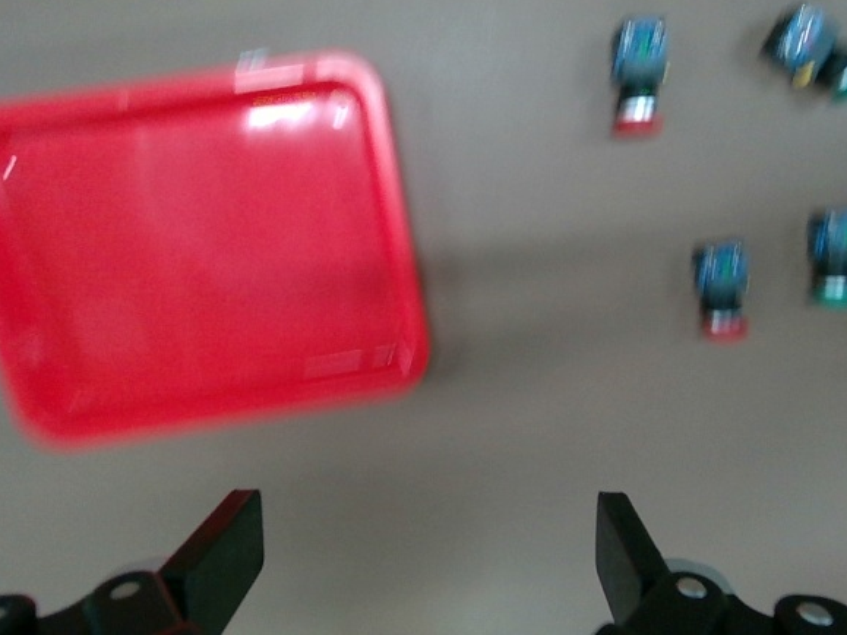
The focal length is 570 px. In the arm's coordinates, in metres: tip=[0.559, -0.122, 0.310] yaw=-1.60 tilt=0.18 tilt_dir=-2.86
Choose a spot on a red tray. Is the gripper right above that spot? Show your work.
Red tray: at (199, 240)
Spot straight below the gripper: (433, 267)
Gap right in the image ≈ -0.186 m
Gap up in the image ≈ 0.029 m
Image right, in the arm's axes = (cos(yaw), sin(yaw)) = (cos(-1.60), sin(-1.60)) = (-0.029, -1.000)
Image up, in the arm's axes = (-sin(yaw), cos(yaw)) = (1.000, -0.029)
Move = gap right * image right + gap up * image up = -0.186 * (-0.029, -1.000) + 0.029 * (1.000, -0.029) = (0.034, 0.185) m
Goal = tip + move = (0.559, -0.122) + (0.034, 0.185) = (0.593, 0.063) m
Length of the move = sqrt(0.034^2 + 0.185^2) = 0.188 m
Lined up (within 0.02 m)? 0.188 >= 0.02, so no
